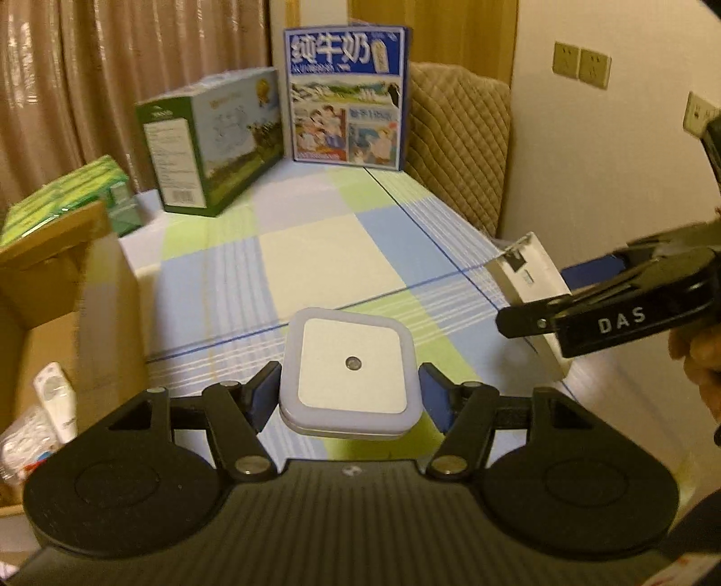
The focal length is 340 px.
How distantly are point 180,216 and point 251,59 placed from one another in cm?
107.1

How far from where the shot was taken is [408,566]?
3.6 cm

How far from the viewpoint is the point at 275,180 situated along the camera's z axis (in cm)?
59.5

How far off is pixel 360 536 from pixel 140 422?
0.07m

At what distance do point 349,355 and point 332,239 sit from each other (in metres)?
0.31

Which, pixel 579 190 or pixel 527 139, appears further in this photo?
pixel 527 139

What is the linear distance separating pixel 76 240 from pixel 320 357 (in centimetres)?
35.3

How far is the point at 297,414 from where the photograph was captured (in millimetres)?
126

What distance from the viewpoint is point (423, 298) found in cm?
36.5

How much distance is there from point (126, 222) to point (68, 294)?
7.18 inches

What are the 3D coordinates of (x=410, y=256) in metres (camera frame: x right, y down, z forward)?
(0.073, -0.037, 0.420)

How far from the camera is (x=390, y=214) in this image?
1.631 feet

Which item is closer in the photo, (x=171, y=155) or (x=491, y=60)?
(x=171, y=155)

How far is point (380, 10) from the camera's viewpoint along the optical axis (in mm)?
531

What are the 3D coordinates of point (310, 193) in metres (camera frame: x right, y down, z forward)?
(-0.072, -0.155, 0.551)

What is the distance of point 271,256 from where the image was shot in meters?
0.42

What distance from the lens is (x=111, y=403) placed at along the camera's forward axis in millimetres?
166

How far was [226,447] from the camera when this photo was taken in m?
0.07

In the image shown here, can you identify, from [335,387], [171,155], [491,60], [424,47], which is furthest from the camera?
[491,60]

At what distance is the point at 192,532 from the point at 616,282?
0.581 ft

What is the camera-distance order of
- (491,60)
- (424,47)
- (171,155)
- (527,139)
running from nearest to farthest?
1. (171,155)
2. (424,47)
3. (491,60)
4. (527,139)

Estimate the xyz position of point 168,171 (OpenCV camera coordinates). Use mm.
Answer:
(-293, -181, 458)

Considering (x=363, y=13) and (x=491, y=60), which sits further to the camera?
(x=491, y=60)
